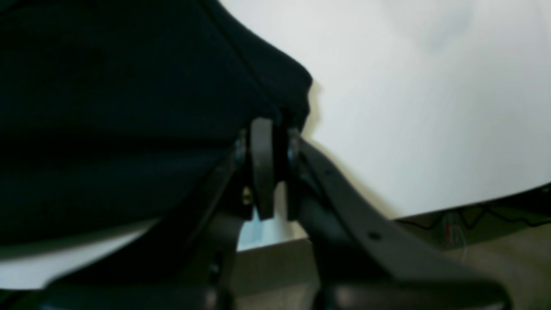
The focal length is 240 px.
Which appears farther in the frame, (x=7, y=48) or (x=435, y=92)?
(x=435, y=92)

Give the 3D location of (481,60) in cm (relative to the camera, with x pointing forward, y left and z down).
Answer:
(13.4, -11.8, -5.5)

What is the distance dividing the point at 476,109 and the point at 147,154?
179 mm

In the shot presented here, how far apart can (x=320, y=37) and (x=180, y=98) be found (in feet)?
0.25

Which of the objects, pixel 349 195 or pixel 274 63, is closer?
pixel 349 195

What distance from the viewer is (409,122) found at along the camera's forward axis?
0.13m

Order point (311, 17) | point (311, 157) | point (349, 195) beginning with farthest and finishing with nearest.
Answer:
point (311, 17)
point (311, 157)
point (349, 195)

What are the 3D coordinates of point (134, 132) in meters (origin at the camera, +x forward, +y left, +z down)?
(0.108, 0.065, -0.011)

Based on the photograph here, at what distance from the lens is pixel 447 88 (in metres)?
0.13

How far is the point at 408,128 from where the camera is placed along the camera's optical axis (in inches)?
5.02

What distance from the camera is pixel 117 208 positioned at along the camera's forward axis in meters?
0.11

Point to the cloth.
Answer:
[129, 108]

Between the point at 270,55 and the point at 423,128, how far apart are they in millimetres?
91

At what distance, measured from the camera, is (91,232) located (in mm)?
108

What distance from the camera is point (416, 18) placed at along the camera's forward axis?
127 mm

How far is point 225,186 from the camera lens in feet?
0.26

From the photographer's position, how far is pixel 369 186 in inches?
4.92

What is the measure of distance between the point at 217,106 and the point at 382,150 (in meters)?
0.09
